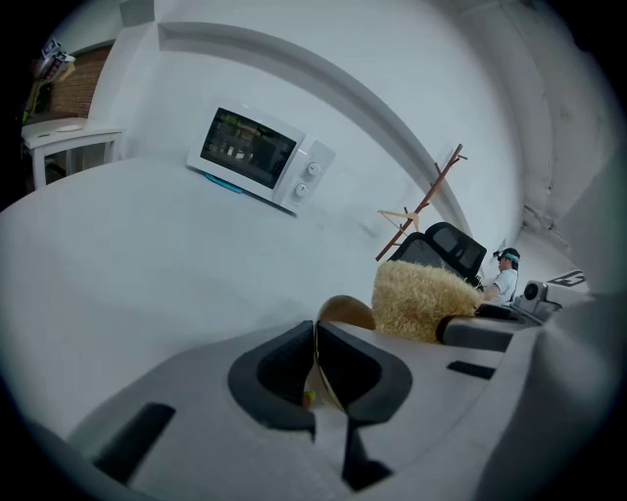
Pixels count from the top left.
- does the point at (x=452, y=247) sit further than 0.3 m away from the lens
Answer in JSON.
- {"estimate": true}
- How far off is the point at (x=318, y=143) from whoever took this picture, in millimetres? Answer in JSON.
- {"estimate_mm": 382}
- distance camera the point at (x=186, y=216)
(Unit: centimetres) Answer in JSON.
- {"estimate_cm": 22.3}
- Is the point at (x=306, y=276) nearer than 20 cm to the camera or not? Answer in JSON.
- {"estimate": false}
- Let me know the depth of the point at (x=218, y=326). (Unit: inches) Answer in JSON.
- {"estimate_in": 5.2}
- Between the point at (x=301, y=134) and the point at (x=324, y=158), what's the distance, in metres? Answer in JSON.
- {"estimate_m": 0.099}
